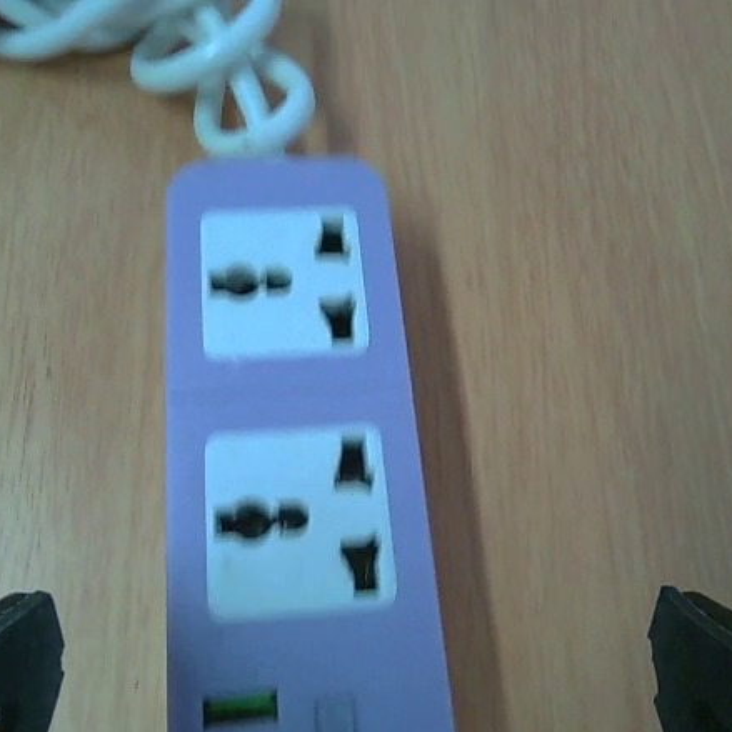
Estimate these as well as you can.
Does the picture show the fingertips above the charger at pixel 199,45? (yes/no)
No
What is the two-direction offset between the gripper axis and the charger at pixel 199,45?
Left: 42 millimeters, then up: 80 millimeters
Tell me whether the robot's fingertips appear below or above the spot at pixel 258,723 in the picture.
Above
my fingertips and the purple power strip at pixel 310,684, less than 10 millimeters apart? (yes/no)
No
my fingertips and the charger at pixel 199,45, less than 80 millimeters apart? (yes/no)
No
